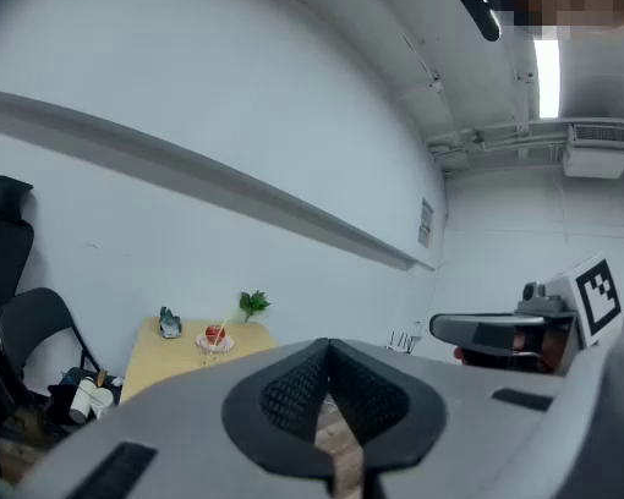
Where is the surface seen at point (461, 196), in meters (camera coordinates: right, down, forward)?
(2.454, -0.889, 2.420)

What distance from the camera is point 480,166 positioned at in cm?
213.1

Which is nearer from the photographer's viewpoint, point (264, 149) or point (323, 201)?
point (264, 149)

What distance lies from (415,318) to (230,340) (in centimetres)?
249.9

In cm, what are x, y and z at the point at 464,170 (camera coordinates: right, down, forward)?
(257.2, -136.5, 240.3)

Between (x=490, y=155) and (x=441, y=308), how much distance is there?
2456mm

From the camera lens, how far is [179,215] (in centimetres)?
81.1

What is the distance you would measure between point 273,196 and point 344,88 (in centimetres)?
107.8

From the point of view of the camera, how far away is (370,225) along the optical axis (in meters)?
1.40

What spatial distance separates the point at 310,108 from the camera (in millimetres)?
1010

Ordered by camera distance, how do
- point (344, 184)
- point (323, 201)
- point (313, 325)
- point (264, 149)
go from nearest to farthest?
point (264, 149)
point (323, 201)
point (344, 184)
point (313, 325)

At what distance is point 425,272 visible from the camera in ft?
7.67

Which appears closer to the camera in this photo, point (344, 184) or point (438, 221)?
point (344, 184)

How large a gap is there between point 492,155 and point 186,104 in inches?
140.36

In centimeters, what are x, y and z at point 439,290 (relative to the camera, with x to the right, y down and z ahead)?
(187.3, 61.5, 232.0)

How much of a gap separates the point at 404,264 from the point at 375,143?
146.0 centimetres

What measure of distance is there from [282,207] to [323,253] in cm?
45.9

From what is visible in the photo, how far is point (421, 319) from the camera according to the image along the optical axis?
7.799ft

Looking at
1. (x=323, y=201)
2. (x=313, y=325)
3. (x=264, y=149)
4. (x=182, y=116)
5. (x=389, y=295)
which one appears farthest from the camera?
(x=389, y=295)

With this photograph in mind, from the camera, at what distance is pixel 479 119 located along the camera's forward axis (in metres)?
1.44

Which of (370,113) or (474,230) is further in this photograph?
(474,230)

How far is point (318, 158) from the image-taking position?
107.9 centimetres

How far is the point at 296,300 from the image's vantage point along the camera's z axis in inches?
48.72
